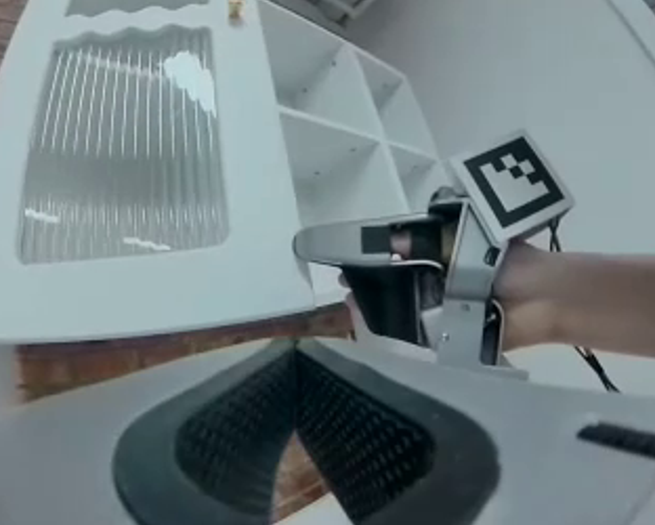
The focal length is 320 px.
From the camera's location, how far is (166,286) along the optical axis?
0.237 m

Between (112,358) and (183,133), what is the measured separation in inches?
18.08

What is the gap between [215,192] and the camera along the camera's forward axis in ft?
0.834

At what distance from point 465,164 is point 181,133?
23.6 centimetres

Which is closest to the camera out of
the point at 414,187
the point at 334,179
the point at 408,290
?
the point at 408,290

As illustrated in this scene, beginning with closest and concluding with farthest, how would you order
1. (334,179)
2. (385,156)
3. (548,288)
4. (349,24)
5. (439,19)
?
(548,288) < (385,156) < (334,179) < (439,19) < (349,24)

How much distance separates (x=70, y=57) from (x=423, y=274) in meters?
0.398

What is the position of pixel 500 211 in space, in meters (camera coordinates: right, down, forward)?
(0.106, -0.028, 0.181)

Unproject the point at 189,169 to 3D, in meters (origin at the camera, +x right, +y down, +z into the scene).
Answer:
(-0.120, -0.079, 0.251)

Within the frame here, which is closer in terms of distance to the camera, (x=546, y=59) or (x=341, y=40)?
(x=341, y=40)

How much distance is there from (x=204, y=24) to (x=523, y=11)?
1.266 metres

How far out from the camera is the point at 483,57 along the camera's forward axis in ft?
3.304

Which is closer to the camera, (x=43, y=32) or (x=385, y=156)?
(x=43, y=32)

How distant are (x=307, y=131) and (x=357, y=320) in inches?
18.65

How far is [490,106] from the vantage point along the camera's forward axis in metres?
1.030

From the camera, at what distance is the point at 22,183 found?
20.0cm

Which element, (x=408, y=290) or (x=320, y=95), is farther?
(x=320, y=95)

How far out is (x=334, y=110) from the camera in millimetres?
773

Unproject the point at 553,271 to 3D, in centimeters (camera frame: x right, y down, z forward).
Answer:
(14.2, 1.1, 18.3)

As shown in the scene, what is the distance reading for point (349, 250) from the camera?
223 mm

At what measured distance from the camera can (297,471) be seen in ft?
2.313

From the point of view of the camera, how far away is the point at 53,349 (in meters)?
0.427

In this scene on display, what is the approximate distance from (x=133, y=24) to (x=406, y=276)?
1.230 feet
